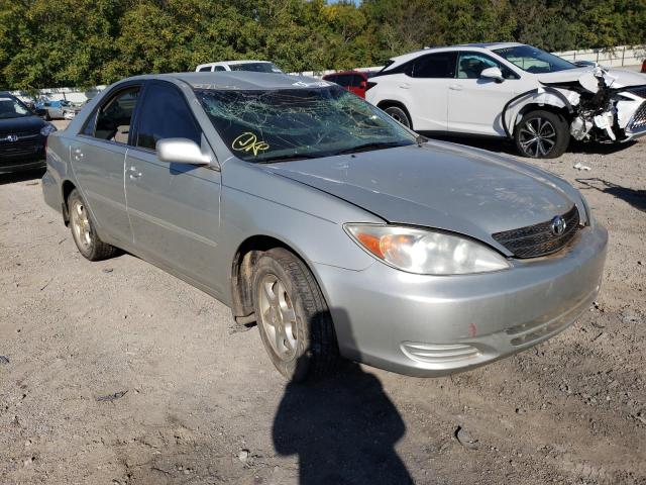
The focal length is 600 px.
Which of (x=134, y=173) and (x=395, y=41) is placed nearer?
(x=134, y=173)

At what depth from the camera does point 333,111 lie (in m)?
4.21

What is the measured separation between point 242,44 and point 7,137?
26.7 metres

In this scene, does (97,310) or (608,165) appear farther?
(608,165)

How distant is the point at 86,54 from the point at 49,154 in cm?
2905

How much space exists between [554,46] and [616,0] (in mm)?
6167

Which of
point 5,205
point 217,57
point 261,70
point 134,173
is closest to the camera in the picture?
point 134,173

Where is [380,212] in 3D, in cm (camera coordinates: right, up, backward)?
(27, 14, -279)

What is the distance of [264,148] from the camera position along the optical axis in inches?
142

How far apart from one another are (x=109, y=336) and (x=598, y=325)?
3.18 metres

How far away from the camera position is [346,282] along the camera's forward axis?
2729 mm

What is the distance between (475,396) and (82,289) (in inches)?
131

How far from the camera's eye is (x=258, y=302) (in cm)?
337

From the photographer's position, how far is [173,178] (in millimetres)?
3773

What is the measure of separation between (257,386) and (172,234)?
3.90ft

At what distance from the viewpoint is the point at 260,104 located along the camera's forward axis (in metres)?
3.97

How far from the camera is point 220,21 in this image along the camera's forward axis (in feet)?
112

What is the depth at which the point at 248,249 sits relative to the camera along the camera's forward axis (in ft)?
11.1

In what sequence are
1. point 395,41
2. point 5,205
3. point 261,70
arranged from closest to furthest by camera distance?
1. point 5,205
2. point 261,70
3. point 395,41

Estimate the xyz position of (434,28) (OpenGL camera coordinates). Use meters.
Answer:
(9.55, 18.29, -51.19)

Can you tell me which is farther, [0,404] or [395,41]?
[395,41]

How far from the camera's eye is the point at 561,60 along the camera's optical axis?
9.66 metres

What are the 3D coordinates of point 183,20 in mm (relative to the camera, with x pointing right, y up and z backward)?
(-8085, 12814, -34562)
